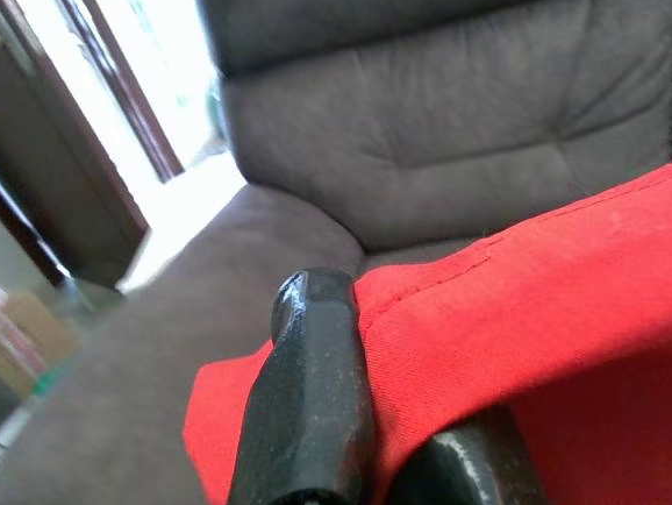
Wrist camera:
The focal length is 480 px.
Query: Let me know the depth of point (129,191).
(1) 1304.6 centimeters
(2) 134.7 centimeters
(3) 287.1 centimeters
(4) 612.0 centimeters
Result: (2)
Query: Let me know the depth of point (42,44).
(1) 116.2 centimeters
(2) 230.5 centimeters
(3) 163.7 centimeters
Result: (1)
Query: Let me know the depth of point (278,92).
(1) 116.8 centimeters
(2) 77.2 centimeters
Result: (2)
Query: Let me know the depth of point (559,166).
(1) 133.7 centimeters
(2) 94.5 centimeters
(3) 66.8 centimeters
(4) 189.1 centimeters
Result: (3)
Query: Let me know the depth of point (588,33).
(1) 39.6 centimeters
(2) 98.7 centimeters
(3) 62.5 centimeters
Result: (3)
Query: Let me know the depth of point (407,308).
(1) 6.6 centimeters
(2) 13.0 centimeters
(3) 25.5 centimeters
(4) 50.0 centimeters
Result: (1)
